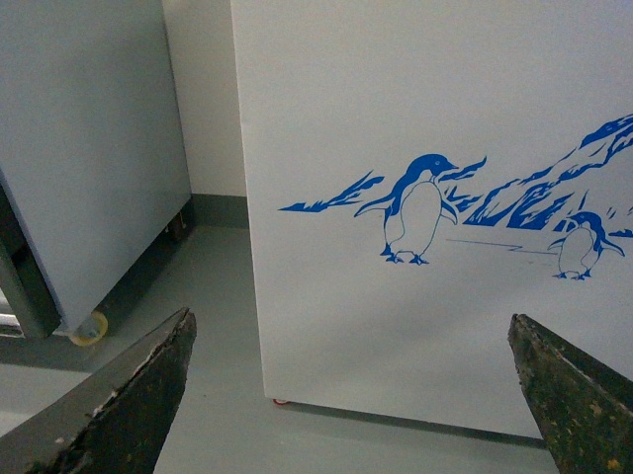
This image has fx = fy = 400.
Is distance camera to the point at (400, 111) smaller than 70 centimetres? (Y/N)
Y.
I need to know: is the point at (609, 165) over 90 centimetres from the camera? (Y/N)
N.
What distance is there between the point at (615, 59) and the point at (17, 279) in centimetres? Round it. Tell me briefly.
They're about 74 centimetres apart.
